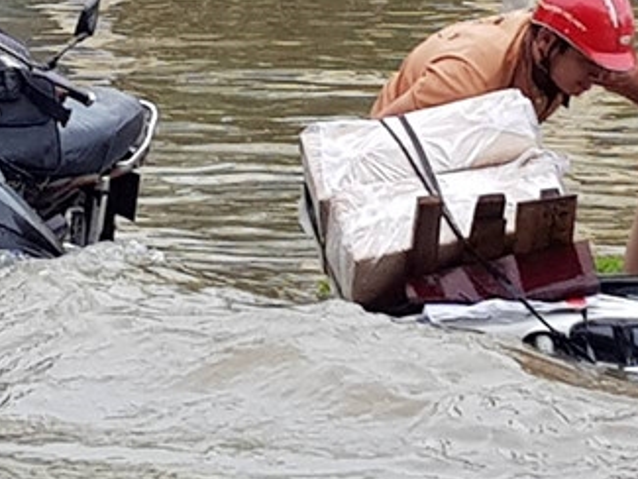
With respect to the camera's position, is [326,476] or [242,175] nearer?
[326,476]

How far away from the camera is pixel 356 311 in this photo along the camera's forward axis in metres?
6.95

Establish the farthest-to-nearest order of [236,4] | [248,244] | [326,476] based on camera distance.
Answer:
1. [236,4]
2. [248,244]
3. [326,476]

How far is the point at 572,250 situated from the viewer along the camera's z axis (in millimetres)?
7063

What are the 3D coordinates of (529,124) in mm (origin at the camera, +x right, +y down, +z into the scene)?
(498, -273, 6887)

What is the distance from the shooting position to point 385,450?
6.24 meters

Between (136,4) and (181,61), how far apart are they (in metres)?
2.67

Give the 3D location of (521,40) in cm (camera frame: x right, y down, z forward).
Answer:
(49, -49, 708)

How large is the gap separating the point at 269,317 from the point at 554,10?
106 cm

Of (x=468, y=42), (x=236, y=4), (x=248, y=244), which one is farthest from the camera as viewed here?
(x=236, y=4)

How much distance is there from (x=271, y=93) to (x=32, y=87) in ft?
15.0

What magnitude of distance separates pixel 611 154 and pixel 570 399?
4.75m

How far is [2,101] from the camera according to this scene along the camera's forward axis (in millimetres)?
7878

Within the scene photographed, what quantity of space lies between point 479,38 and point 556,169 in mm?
443

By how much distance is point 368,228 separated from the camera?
22.5 ft

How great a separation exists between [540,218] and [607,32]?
47 centimetres

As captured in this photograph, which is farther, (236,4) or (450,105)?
(236,4)

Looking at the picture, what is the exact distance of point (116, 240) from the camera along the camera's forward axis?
868 cm

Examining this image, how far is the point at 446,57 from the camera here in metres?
7.17

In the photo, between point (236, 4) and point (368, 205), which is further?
point (236, 4)

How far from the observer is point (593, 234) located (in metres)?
9.34

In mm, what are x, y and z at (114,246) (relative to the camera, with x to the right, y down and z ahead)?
(-580, 20, 8224)

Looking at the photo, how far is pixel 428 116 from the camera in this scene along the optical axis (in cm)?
692
